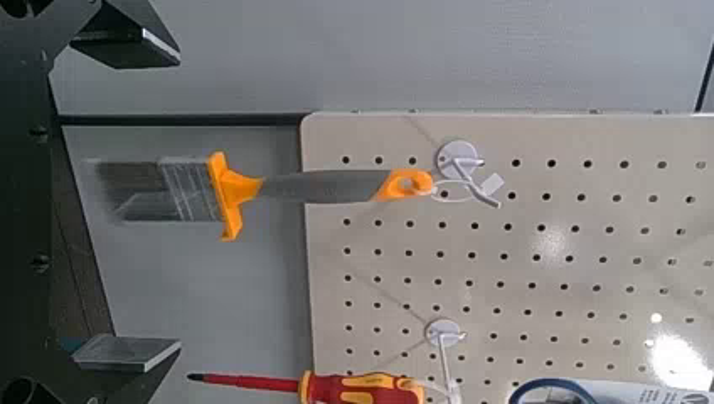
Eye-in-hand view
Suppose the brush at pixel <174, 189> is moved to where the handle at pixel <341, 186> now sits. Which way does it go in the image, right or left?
right

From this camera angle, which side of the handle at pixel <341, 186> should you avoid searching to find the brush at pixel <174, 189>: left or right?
right

